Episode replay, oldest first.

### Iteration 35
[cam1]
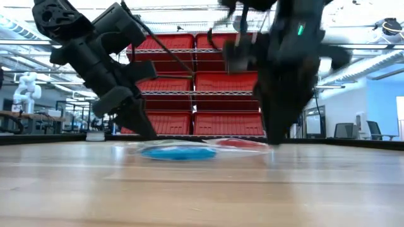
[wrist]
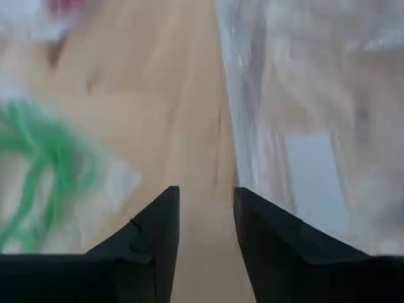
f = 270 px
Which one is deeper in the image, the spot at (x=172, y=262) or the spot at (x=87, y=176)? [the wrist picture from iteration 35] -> The spot at (x=87, y=176) lies farther out.
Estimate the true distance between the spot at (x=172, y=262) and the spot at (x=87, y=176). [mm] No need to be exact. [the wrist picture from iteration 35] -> I'd say 75 mm.

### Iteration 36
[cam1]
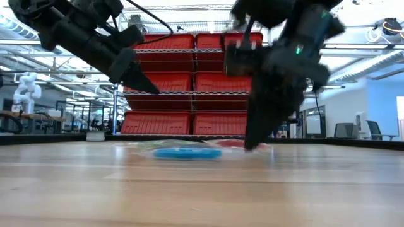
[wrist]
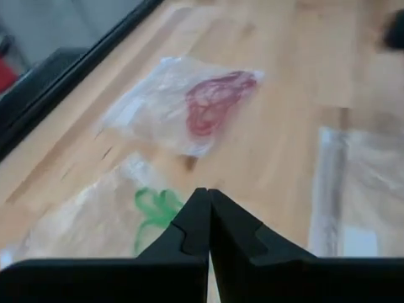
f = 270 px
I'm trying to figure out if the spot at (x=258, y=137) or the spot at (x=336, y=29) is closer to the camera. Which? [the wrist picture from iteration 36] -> The spot at (x=258, y=137), it seems.

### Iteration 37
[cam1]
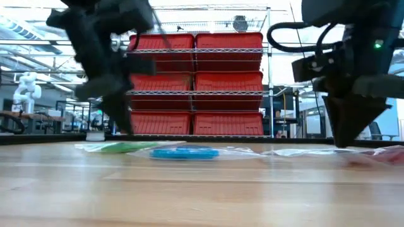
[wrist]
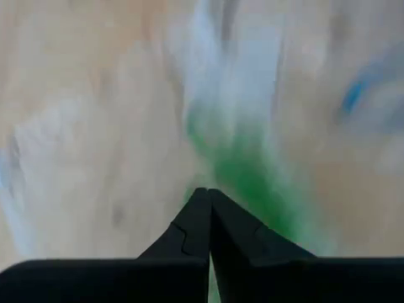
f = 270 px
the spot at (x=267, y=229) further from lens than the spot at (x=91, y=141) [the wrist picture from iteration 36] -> No.
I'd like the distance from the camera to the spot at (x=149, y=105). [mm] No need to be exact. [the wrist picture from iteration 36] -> Roughly 338 mm from the viewpoint.
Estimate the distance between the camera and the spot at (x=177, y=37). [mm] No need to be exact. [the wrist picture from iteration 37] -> About 140 mm from the camera.
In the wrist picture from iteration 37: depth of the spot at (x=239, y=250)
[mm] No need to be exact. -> It's roughly 63 mm from the lens.
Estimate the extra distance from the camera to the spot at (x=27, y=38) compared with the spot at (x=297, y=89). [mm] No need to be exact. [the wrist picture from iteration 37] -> My estimate is 22 mm.
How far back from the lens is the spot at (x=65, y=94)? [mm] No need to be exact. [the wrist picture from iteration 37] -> Depth: 147 mm.
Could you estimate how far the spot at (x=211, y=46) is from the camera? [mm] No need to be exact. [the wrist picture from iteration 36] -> 417 mm from the camera.
